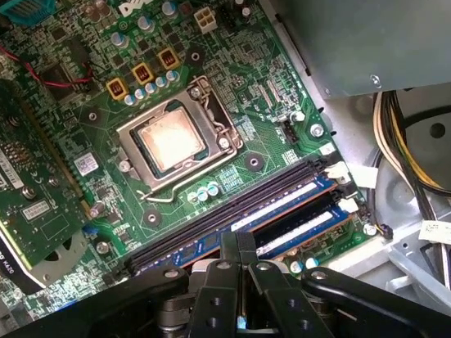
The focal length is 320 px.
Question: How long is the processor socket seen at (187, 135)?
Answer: ~73 mm

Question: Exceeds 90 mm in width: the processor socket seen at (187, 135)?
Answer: No

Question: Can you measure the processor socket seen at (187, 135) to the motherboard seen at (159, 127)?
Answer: ~18 mm

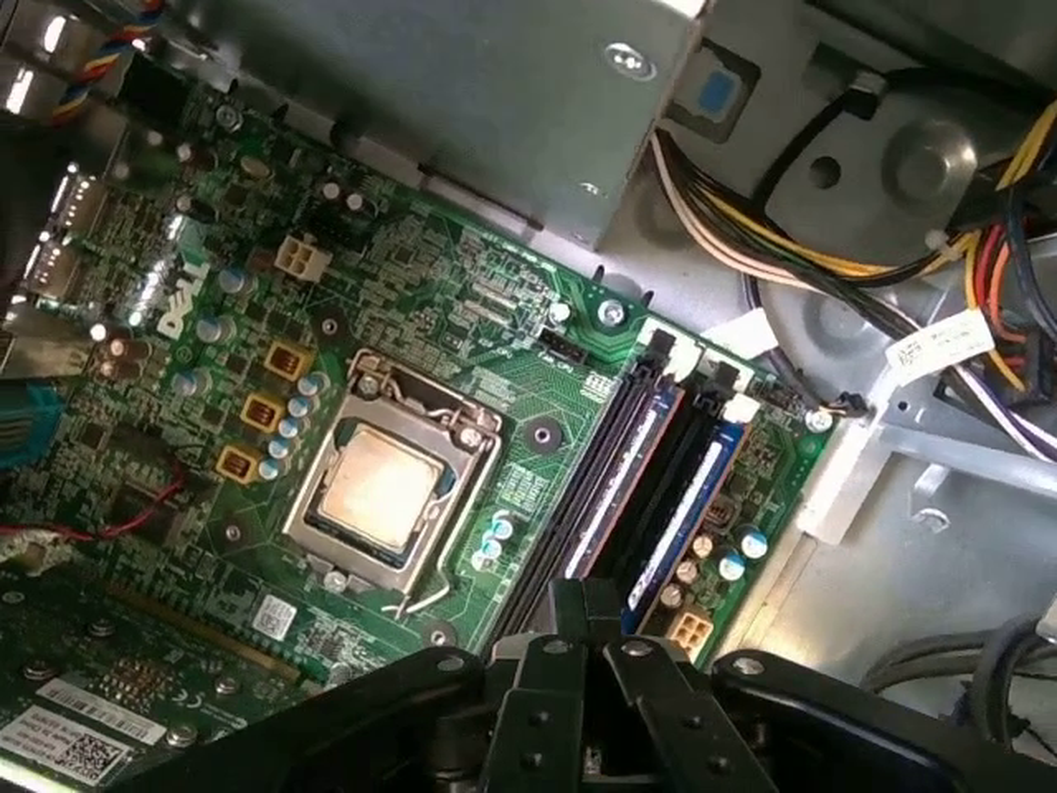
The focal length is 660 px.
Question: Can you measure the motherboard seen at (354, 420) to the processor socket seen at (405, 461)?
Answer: ~21 mm

